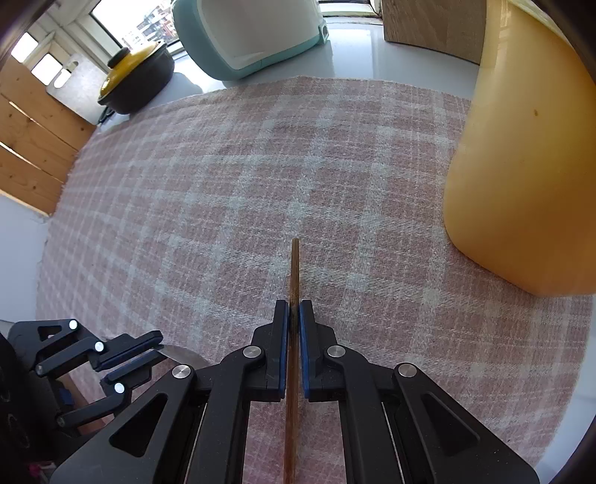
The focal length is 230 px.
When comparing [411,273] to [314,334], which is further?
[411,273]

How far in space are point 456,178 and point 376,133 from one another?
0.076 metres

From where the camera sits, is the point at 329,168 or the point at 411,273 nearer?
the point at 411,273

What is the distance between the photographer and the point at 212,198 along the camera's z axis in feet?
0.563

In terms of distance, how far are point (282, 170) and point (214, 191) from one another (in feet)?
0.192

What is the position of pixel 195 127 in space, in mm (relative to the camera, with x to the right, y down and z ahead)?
(-107, -129, 206)

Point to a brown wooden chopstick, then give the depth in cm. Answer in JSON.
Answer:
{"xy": [294, 267], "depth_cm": 13.2}

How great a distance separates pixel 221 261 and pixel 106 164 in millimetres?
313

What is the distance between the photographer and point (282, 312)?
0.347ft

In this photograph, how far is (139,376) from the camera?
4.20 inches

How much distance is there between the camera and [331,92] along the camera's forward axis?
0.567 ft

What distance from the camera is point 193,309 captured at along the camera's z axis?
0.496 feet

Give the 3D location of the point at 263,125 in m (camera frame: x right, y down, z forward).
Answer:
(-0.026, -0.107, 0.179)

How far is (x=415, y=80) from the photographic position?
158 millimetres

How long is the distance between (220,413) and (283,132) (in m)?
0.187

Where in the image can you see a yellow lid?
(126, 73)

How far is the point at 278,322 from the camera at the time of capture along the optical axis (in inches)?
3.85

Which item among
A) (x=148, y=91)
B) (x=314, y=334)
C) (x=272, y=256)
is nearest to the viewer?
(x=314, y=334)

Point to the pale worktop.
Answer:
(354, 48)

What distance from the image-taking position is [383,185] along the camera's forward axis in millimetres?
138
